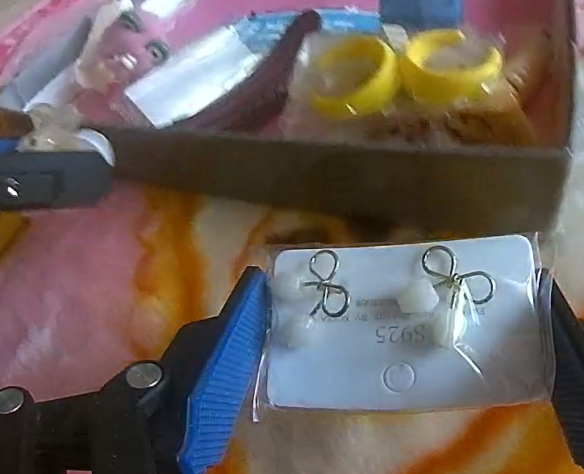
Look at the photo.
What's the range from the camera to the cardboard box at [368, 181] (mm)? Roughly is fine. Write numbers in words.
One hundred sixty millimetres

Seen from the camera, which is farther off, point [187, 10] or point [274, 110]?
Point [187, 10]

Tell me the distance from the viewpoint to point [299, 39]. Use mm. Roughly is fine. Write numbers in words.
Two hundred thirty-five millimetres

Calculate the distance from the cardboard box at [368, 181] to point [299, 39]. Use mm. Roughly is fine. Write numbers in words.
One hundred twelve millimetres

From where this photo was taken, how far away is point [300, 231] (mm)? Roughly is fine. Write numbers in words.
One hundred eighty-five millimetres

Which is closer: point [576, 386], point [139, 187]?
Point [576, 386]

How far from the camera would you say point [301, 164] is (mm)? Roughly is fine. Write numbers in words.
One hundred sixty-five millimetres

